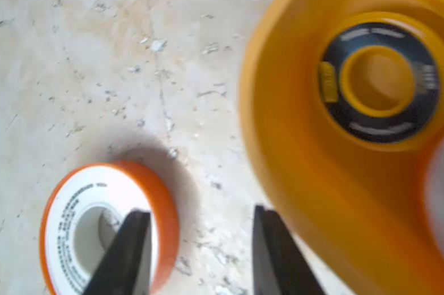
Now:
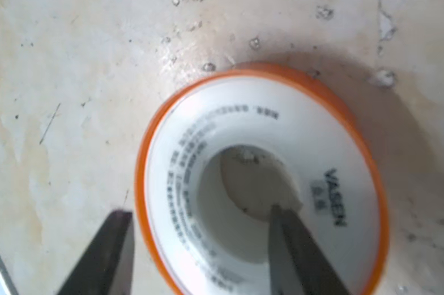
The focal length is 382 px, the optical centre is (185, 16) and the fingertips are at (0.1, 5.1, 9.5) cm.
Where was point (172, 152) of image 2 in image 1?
[58, 223]
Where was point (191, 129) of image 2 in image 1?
[66, 206]
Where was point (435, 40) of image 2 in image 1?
[191, 126]
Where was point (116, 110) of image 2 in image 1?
[39, 214]
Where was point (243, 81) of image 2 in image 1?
[88, 170]
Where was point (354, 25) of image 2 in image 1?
[155, 127]
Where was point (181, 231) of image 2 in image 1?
[66, 272]
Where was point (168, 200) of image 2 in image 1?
[58, 254]
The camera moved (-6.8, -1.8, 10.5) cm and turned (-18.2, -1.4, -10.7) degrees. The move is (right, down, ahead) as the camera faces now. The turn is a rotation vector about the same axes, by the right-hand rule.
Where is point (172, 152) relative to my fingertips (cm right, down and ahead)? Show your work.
In image 1: (58, 223)
Lens distortion: small
Without the rotation = (58, 223) rotated by (18.2, 1.4, 10.7) degrees = (58, 62)
Shift in x = 58 − 172 = -114 px
Pixels from centre = 58 − 185 = -127 px
Depth = (focal length × move right − pixels from centre × move ahead) ÷ shift = (382 × (-6.8) − (-127) × 10.5) ÷ (-114) = (-2597.6 − (-1333.5)) ÷ (-114) = -1264.1 ÷ (-114) = 11.1 cm
Right of the camera ≈ -0.4 cm
Down from the camera ≈ 3.7 cm
Offset = (right, down, depth) − fingertips = (-0.4, 3.7, 11.1) − (0.1, 5.1, 9.5) = (-0.5, -1.4, 1.6) cm
Would closing now pinch that exact spot? no
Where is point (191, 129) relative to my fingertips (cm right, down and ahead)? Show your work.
In image 1: (66, 206)
Lens distortion: small
Without the rotation = (66, 206) rotated by (18.2, 1.4, 10.7) degrees = (67, 50)
Shift in x = 67 − 191 = -124 px
Pixels from centre = 67 − 185 = -118 px
Depth = (focal length × move right − pixels from centre × move ahead) ÷ shift = (382 × (-6.8) − (-118) × 10.5) ÷ (-124) = (-2597.6 − (-1239)) ÷ (-124) = -1358.6 ÷ (-124) = 11.0 cm
Right of the camera ≈ 0.2 cm
Down from the camera ≈ 3.1 cm
Offset = (right, down, depth) − fingertips = (0.2, 3.1, 11.0) − (0.1, 5.1, 9.5) = (0.1, -2.0, 1.5) cm
Would closing now pinch that exact spot? no
